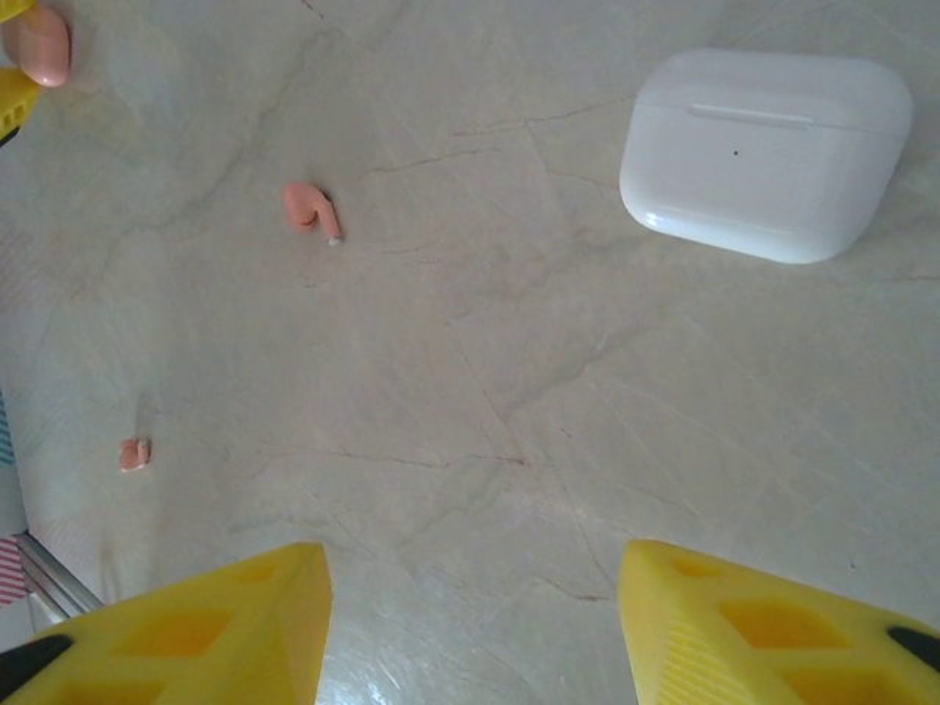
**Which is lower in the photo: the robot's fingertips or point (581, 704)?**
point (581, 704)

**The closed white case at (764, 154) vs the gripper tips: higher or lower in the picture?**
higher

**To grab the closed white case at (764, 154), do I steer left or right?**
right

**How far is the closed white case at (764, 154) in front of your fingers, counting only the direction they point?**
roughly 3 inches

